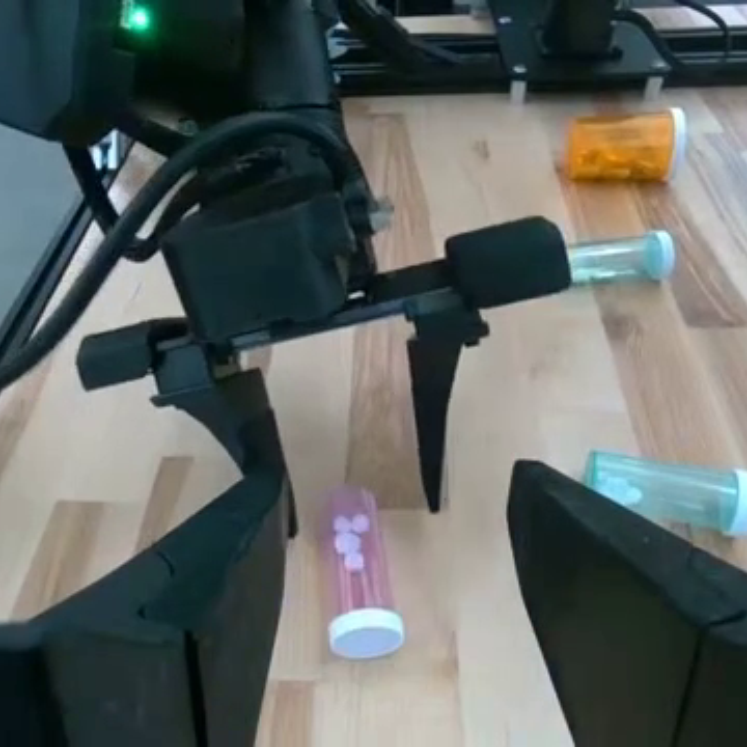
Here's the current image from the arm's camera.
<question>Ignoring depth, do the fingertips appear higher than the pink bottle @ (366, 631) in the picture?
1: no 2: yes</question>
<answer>2</answer>
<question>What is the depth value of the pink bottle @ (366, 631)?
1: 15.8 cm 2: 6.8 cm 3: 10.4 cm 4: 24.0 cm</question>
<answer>4</answer>
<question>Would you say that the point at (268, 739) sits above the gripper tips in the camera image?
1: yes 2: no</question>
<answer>2</answer>
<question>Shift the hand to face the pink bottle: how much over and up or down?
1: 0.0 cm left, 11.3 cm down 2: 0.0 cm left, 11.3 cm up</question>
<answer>1</answer>
